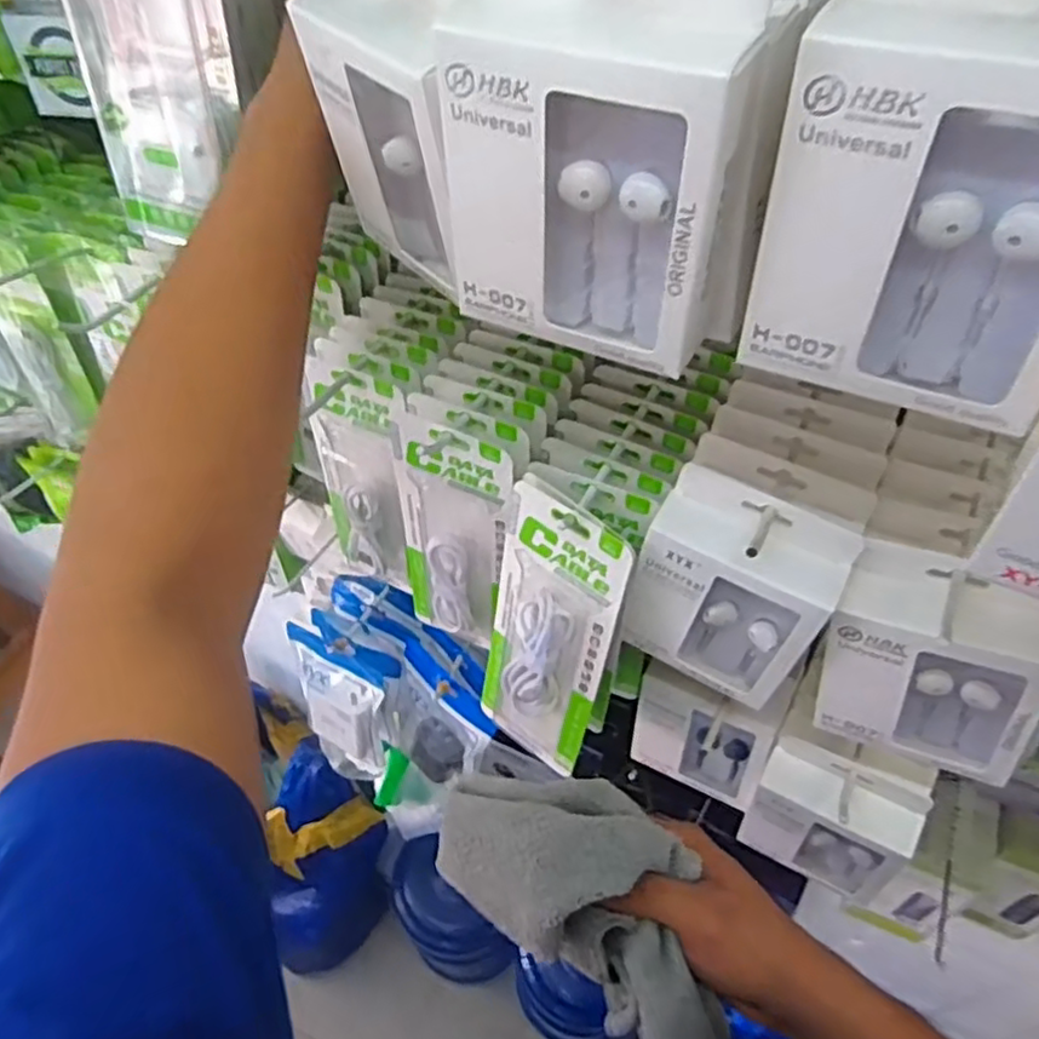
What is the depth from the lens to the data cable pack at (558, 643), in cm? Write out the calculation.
Edge pixels: (599, 481), (543, 763)
True size across the view ≈ 16.9 cm
Apparent size = sqrt((599 - 543)^2 + (763 - 481)^2) = 288 px
Focal length ≈ 790 px
Depth = focal length * true size / apparent size = 790 * 16.9 / 288 = 46.4 cm
